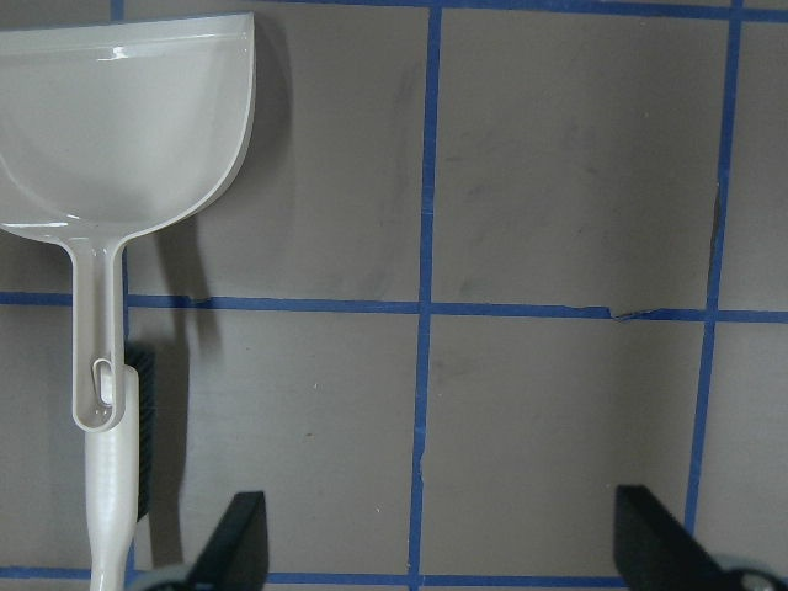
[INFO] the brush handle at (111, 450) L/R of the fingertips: left
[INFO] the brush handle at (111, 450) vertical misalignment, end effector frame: down 3 inches
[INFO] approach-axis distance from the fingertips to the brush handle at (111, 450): 9 inches
